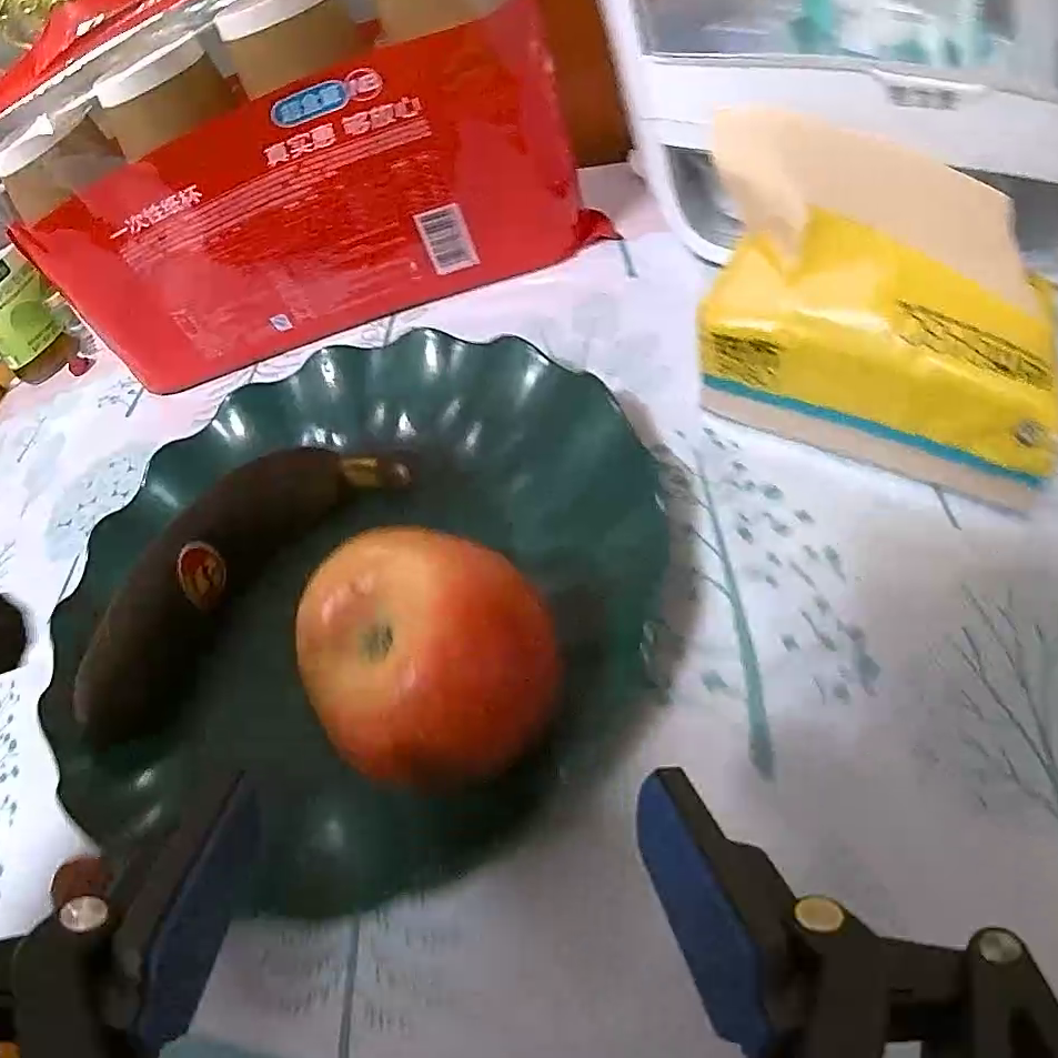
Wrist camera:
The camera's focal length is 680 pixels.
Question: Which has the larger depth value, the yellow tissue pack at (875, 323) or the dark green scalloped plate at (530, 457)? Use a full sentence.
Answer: Comparing how far the yellow tissue pack at (875, 323) and the dark green scalloped plate at (530, 457) are from the camera, the farther is the dark green scalloped plate.

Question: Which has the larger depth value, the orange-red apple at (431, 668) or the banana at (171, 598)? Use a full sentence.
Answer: Comparing how far the orange-red apple at (431, 668) and the banana at (171, 598) are from the camera, the farther is the banana.

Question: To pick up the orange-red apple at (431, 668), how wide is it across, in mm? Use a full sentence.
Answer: A grasp on the orange-red apple at (431, 668) requires a jaw opening of about 67 millimetres.

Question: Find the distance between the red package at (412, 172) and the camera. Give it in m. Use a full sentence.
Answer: Measured from the camera, the red package at (412, 172) is 0.27 metres away.

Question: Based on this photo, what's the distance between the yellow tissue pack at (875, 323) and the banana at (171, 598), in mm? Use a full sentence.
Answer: The distance separating the yellow tissue pack at (875, 323) and the banana at (171, 598) is roughly 260 millimetres.

